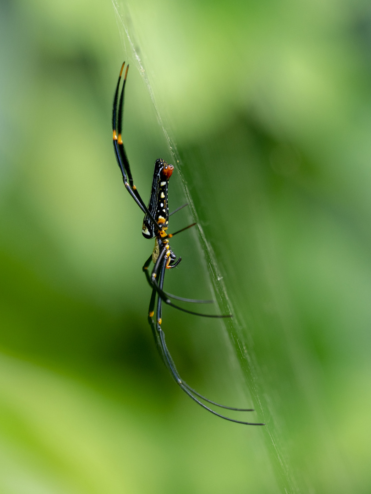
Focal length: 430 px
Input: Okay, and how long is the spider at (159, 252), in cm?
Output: 12.8
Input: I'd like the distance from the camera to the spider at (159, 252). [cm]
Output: 15.7
